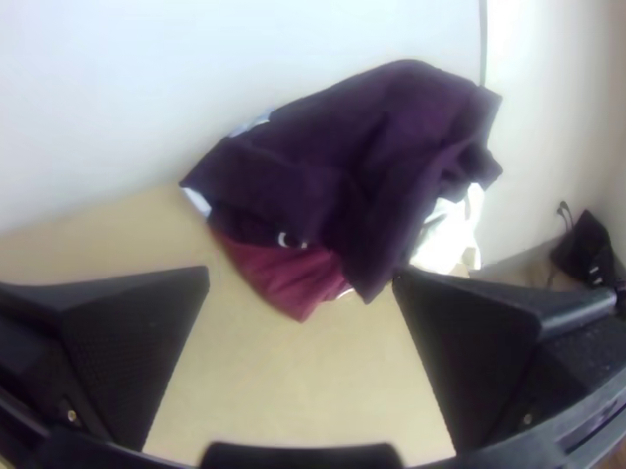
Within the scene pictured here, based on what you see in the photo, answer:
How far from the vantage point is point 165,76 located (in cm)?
44.1

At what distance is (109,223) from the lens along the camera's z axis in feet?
1.35

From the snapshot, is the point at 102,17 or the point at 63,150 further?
the point at 63,150

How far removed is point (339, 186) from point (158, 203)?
33.5 cm

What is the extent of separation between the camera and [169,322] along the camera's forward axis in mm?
80

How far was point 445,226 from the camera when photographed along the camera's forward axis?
0.23 m

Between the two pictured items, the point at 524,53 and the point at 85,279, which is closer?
the point at 85,279

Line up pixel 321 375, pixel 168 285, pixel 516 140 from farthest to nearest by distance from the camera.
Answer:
1. pixel 516 140
2. pixel 321 375
3. pixel 168 285

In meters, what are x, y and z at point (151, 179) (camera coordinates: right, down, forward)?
(-0.359, -0.115, 0.588)

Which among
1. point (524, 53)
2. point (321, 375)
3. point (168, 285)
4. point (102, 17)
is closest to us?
point (168, 285)

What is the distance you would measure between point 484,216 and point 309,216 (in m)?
0.84

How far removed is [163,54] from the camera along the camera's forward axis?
1.343 feet

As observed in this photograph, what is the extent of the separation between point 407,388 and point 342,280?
4.41 inches

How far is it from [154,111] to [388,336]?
21.56 inches

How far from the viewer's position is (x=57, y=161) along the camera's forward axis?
496mm

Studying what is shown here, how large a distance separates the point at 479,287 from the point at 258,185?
0.702ft

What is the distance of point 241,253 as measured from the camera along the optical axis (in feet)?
0.99

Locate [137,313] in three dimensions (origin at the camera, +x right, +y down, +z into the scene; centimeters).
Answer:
(-4.4, 2.1, 6.4)

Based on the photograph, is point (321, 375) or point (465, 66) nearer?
point (321, 375)

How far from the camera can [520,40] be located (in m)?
0.45

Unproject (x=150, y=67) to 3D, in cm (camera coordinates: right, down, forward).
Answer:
(-29.6, -29.6, 42.0)

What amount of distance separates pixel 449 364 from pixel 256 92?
540 mm

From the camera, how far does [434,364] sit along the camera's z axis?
8.1 cm
